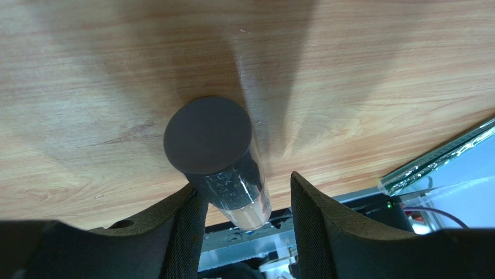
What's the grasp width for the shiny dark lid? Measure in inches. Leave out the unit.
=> 1.2
